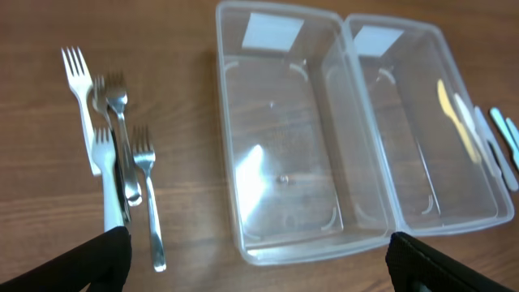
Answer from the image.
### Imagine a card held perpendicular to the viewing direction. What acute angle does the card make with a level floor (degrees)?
25 degrees

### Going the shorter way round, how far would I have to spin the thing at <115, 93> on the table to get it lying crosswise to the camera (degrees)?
73 degrees

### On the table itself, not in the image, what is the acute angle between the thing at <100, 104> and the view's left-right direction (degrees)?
70 degrees

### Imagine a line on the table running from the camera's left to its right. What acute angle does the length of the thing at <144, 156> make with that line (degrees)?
78 degrees

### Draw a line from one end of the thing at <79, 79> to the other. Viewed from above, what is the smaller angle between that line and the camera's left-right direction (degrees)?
68 degrees

